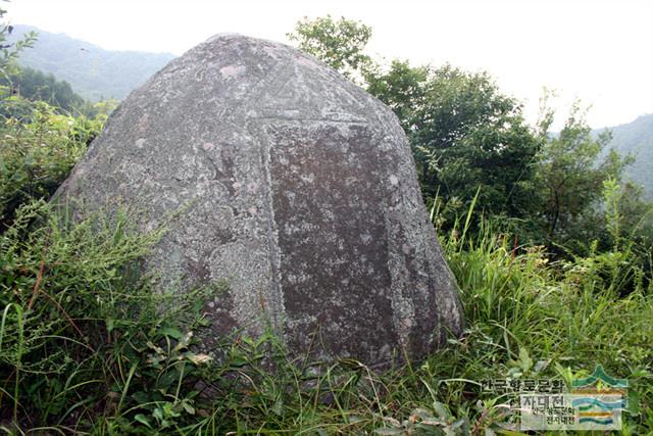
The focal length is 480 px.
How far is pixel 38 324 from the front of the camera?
1770mm

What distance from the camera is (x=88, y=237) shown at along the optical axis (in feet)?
6.67

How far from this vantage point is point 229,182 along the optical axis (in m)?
2.22

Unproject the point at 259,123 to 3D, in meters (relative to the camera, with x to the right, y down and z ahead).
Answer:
(-0.32, -0.46, 2.34)

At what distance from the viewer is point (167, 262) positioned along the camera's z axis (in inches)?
82.7

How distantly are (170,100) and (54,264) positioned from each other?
1.02 meters

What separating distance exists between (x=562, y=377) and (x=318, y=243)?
1.17 meters

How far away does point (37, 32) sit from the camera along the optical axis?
2.27 metres

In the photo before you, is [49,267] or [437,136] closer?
[49,267]

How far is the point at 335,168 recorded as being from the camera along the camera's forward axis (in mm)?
2357

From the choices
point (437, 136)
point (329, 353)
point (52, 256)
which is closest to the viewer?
point (52, 256)

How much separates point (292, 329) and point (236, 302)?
27 centimetres

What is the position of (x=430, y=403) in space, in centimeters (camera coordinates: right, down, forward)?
(44, 79, 206)

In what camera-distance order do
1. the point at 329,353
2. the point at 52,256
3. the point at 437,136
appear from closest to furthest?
1. the point at 52,256
2. the point at 329,353
3. the point at 437,136

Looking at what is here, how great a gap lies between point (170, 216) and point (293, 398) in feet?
3.02

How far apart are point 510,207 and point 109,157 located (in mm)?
12461

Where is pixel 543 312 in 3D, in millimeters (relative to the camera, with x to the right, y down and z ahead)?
(1279, 560, 2850)

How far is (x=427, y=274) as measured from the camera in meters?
2.43

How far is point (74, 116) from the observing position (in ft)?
12.4

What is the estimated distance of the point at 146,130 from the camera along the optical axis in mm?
2355

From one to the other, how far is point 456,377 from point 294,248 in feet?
3.26

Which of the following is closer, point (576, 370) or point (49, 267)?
point (49, 267)
